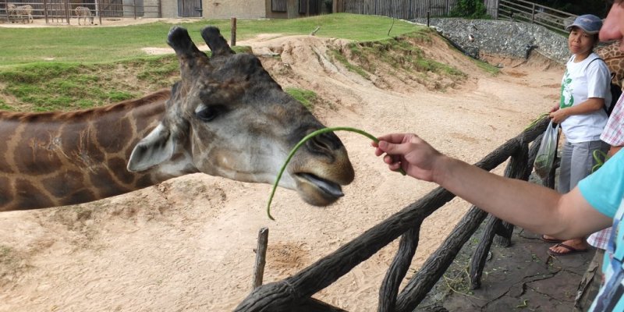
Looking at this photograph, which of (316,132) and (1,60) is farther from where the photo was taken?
(1,60)

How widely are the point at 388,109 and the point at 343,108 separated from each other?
4.58 feet

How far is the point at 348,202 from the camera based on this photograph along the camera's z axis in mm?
8789

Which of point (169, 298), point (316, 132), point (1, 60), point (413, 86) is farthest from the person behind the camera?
point (413, 86)

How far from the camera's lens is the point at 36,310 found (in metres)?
5.70

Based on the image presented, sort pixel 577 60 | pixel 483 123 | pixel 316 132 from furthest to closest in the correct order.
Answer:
pixel 483 123 > pixel 577 60 > pixel 316 132

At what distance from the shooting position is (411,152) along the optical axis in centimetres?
220

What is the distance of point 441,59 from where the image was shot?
20922mm

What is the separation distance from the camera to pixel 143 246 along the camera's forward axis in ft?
23.0

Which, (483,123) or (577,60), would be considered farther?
(483,123)

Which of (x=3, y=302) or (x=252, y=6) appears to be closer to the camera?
(x=3, y=302)

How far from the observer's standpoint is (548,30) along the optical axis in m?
25.1

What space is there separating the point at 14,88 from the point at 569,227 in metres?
9.42

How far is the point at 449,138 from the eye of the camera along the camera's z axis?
12406 mm

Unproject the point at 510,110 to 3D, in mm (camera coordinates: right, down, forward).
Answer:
(6442, -1481, 16328)

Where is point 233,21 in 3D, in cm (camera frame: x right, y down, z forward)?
(-221, -379, 1416)

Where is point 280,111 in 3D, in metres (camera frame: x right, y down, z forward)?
(-0.19, -0.26, 2.99)

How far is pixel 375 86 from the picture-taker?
15836mm

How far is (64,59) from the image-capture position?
11.9 metres

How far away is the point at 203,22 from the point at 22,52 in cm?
1525

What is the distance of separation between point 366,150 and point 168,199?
436cm

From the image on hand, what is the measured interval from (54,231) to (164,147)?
469 cm

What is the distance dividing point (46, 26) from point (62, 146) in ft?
82.8
